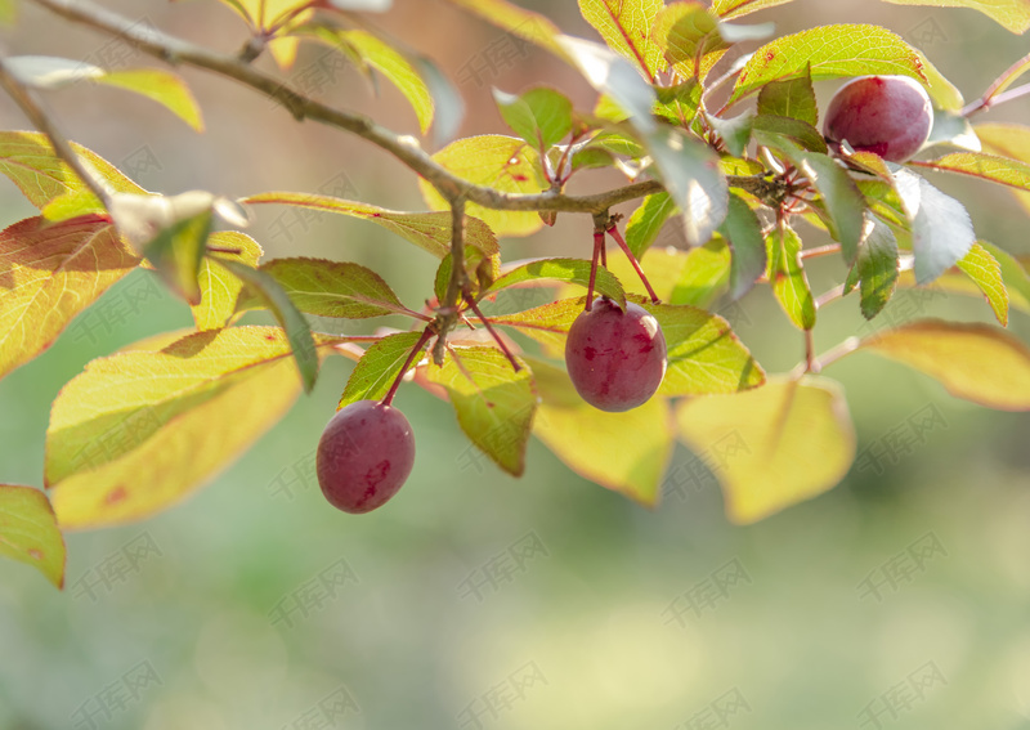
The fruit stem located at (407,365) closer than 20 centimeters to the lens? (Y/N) N.
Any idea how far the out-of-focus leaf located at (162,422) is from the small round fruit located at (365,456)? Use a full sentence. The out-of-focus leaf located at (162,422) and the small round fruit located at (365,456) are 5.9 centimeters apart.
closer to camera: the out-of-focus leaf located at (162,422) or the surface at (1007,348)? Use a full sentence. Looking at the out-of-focus leaf located at (162,422) and the surface at (1007,348), the camera sits closer to the out-of-focus leaf located at (162,422).
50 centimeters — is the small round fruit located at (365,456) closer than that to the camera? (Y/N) Y.
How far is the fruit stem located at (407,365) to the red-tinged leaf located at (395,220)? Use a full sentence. The vector from the fruit stem located at (407,365) to the red-tinged leaf located at (395,220) has a length of 3.2 centimeters.
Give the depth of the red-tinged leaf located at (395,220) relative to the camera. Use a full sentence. From where the picture was taken, the red-tinged leaf located at (395,220) is about 26.2 centimeters away.
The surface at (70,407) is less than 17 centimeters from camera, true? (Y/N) N.
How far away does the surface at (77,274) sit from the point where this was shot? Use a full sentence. The surface at (77,274) has a depth from the camera of 27.2 centimeters.
